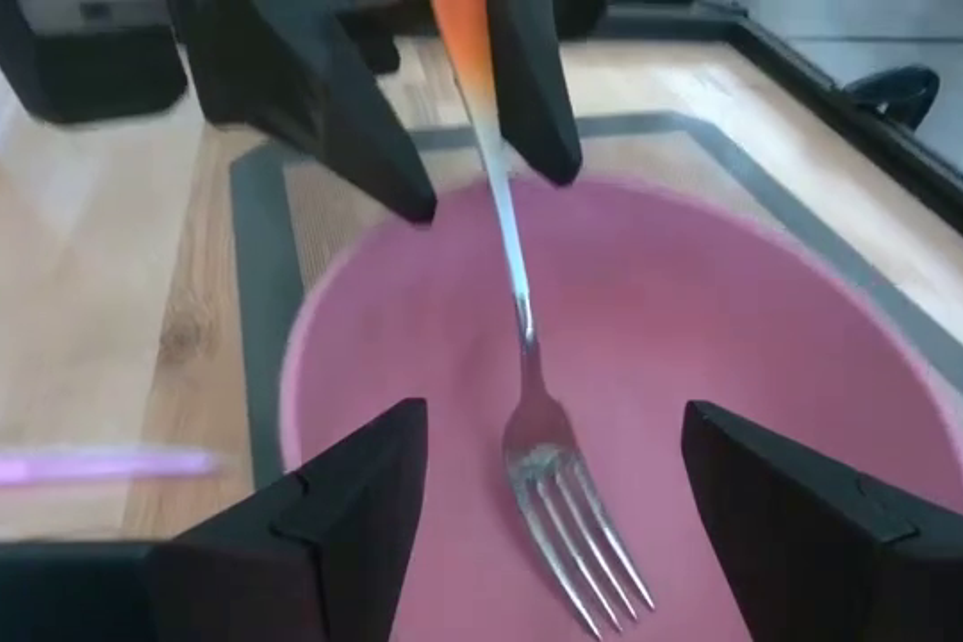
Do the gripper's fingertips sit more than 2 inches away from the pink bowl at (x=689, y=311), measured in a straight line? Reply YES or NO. YES
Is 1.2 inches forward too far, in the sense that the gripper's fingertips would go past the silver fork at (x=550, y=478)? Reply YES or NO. NO
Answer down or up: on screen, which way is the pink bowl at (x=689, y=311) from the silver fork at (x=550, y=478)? up
